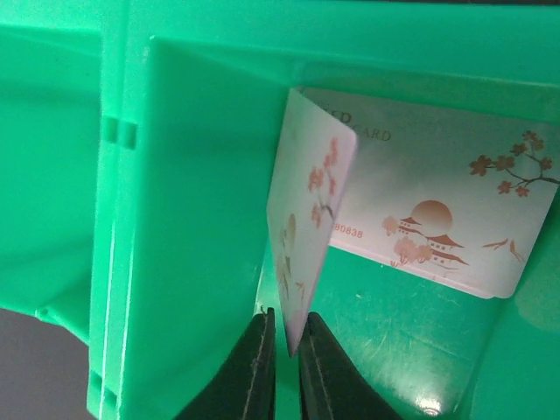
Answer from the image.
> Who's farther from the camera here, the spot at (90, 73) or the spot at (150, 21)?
The spot at (90, 73).
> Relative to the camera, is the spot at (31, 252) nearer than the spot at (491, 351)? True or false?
False.
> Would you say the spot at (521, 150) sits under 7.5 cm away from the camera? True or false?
False.
